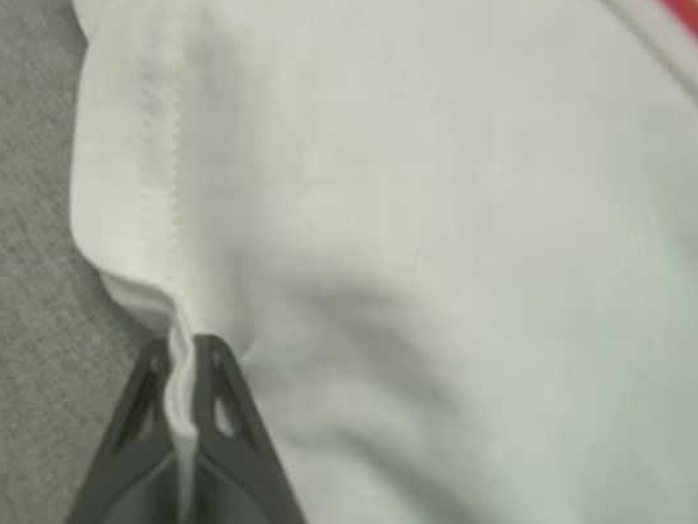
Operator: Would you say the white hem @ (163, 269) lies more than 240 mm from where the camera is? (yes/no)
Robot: no
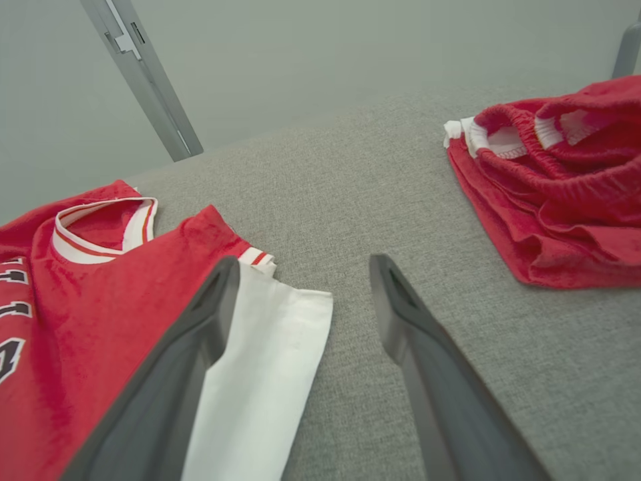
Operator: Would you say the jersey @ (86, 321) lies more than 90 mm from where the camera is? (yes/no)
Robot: yes
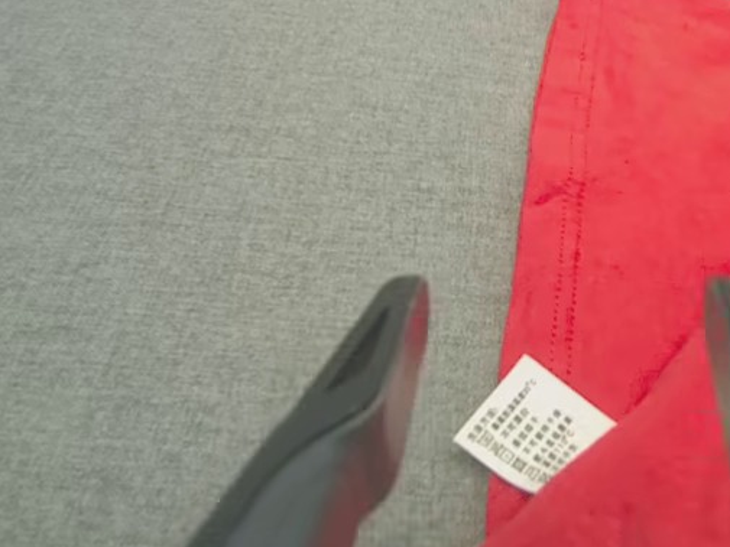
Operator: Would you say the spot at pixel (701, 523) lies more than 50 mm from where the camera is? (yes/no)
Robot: yes
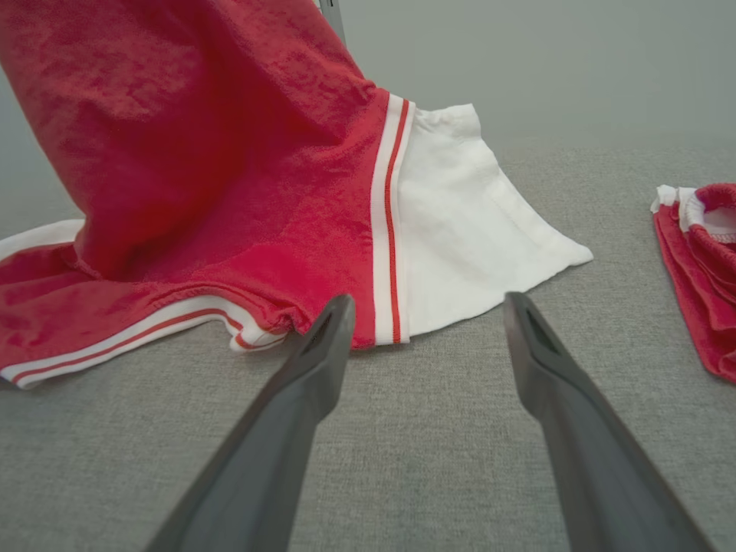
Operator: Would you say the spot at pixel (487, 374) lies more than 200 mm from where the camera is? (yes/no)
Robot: no
